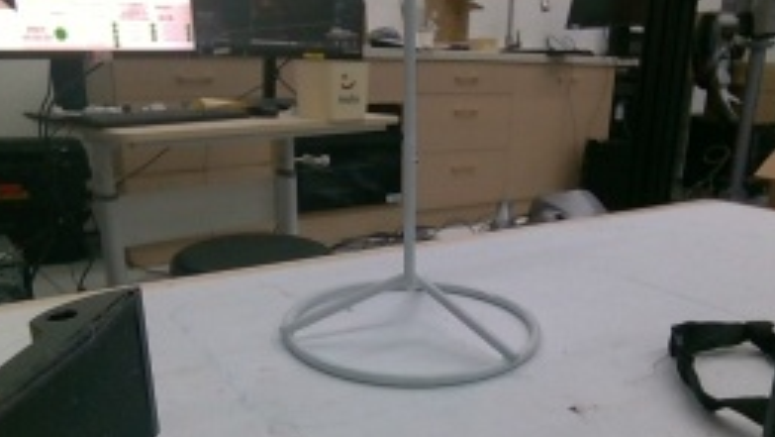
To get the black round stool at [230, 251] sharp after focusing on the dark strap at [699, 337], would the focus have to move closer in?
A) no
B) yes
A
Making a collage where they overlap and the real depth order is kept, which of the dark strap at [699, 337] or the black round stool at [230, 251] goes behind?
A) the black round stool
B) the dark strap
A
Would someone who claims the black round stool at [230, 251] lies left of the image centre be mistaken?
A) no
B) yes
A
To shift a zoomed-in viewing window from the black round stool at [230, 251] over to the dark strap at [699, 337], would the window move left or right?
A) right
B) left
A
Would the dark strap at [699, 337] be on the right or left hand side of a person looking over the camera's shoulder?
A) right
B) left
A
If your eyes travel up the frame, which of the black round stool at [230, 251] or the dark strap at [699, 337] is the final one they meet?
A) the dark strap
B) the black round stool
B
